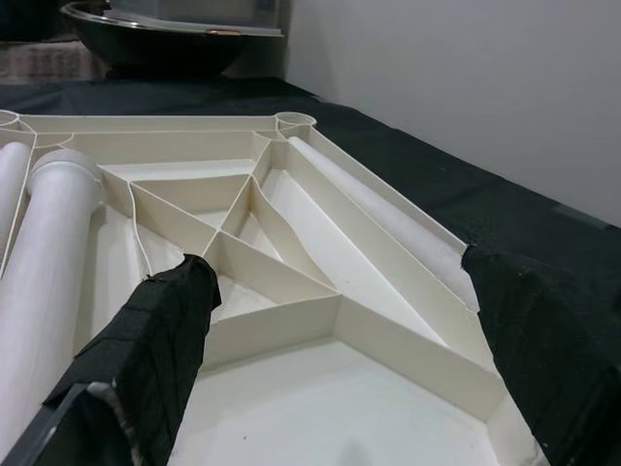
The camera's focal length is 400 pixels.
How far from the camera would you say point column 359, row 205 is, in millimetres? About 328 mm.
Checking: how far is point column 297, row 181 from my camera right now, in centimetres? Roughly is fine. About 41 cm.
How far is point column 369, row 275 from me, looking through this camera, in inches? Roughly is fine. About 11 in.
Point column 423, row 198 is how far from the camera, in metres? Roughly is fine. About 0.44 m.
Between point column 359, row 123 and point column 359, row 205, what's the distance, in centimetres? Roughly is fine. About 36 cm.
